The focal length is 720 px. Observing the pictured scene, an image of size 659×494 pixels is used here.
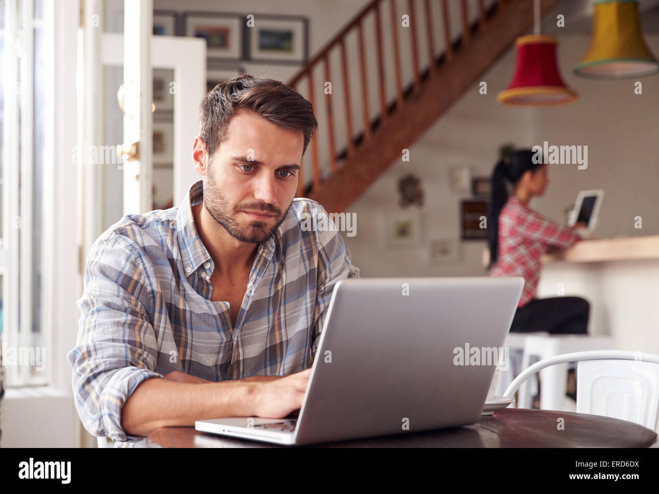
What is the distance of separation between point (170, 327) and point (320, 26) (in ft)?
18.6

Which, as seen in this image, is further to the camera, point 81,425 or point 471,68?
point 471,68

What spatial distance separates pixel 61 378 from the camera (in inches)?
109

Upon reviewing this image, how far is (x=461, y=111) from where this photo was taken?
660 centimetres

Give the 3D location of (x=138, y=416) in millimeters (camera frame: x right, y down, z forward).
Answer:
(-271, 240, 1014)

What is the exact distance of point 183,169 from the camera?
3259 millimetres

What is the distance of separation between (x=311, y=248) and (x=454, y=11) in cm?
571

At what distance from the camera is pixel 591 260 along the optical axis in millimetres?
3394

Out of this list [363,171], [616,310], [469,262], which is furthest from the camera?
[469,262]

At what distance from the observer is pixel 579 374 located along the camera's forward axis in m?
1.66

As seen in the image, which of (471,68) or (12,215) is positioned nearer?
(12,215)

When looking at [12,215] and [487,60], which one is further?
[487,60]

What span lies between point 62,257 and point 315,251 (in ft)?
5.33

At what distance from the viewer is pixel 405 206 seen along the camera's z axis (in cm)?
651

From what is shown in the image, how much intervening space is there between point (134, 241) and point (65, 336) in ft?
5.51

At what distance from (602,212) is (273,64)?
10.3 feet

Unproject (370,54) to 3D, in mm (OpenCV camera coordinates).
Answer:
(375, -1766, 6575)

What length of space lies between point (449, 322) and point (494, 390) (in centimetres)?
38

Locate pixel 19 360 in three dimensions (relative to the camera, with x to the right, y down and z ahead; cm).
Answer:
(-120, 44, 279)

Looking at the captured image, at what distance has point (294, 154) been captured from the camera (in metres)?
1.33

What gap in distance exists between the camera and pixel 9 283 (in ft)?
9.08

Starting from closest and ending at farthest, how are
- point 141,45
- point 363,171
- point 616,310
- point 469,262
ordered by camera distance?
point 141,45, point 616,310, point 363,171, point 469,262

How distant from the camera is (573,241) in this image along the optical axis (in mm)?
3540
